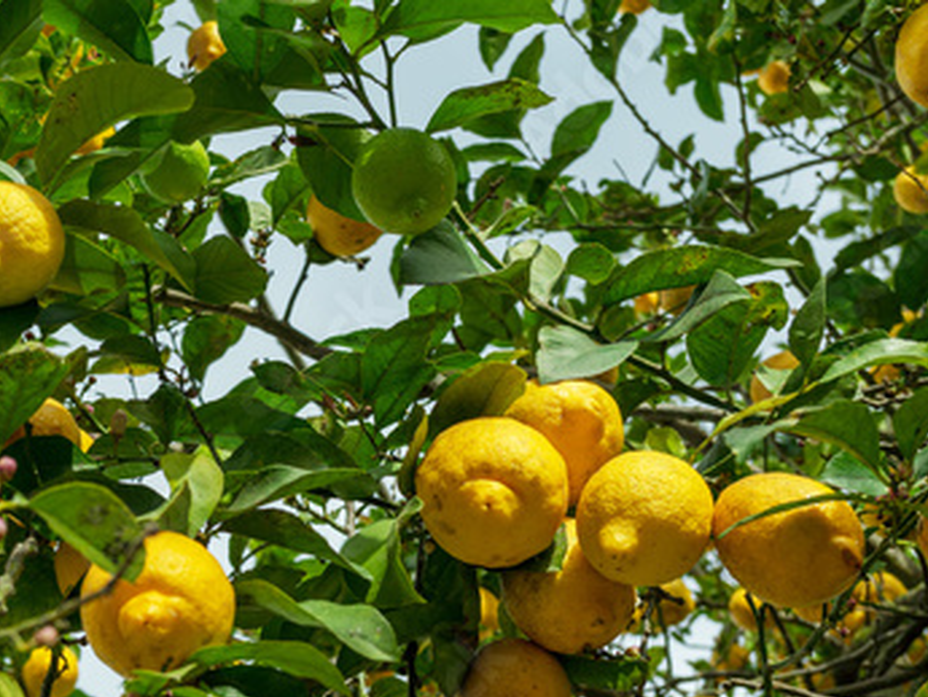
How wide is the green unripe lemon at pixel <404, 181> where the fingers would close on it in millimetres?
54 millimeters, roughly.

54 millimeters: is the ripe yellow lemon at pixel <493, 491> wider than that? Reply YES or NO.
YES

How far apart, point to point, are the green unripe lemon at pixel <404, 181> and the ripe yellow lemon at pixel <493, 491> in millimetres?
About 171 millimeters.

